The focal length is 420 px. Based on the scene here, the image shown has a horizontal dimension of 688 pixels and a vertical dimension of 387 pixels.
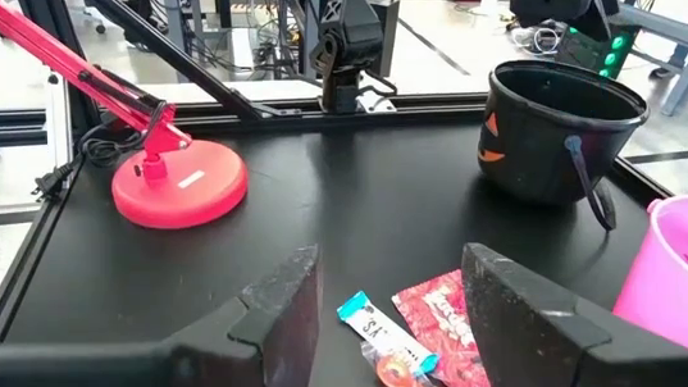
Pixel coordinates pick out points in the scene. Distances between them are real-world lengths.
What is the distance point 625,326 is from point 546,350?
0.042 ft

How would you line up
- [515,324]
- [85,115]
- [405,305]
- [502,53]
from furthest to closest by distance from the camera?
1. [502,53]
2. [85,115]
3. [405,305]
4. [515,324]

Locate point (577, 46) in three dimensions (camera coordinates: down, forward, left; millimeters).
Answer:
(-1141, 3184, -1813)

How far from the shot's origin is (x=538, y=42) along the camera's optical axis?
3.506 m

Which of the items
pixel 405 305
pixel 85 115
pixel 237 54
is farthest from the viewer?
pixel 237 54

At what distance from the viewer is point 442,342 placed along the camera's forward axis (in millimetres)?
346

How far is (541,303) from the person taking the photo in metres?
0.072

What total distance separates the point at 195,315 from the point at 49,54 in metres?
0.284

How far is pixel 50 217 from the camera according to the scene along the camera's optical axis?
1.481 ft

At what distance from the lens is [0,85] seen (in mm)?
2458

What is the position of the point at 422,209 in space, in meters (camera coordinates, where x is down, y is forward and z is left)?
(0.019, 0.497, -0.093)

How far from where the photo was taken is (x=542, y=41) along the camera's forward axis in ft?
11.520

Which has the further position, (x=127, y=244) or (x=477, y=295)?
(x=127, y=244)

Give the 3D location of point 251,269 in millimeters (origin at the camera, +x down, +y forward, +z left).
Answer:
(74, 406, 89)

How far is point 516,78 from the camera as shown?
54.7 centimetres

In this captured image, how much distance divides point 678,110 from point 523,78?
326.5 cm

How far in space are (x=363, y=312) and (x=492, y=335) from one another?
28.9 centimetres

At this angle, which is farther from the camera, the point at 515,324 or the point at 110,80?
the point at 110,80

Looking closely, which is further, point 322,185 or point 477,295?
point 322,185

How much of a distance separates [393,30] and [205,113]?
217.1 centimetres

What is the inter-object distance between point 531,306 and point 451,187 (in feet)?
1.569

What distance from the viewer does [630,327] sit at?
0.064 metres

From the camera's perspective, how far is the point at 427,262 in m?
0.429
